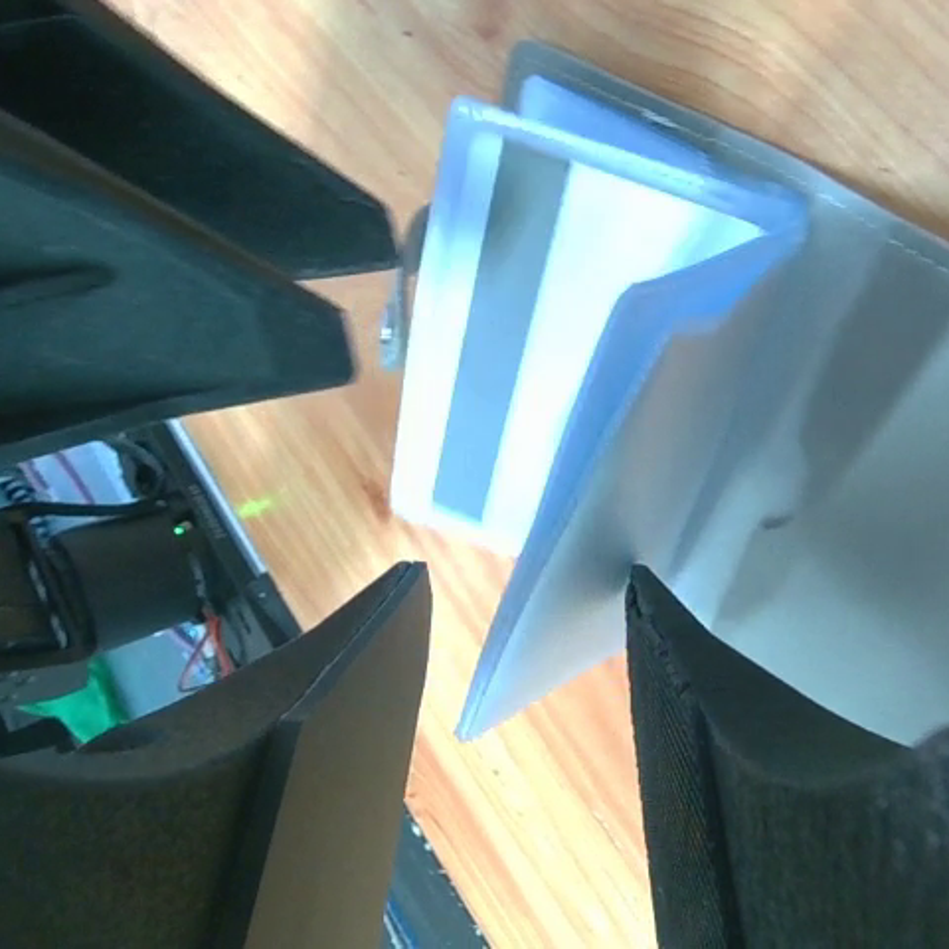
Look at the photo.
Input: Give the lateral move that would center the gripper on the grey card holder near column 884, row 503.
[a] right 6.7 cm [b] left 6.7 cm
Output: a
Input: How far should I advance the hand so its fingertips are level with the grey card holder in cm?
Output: 1.4 cm.
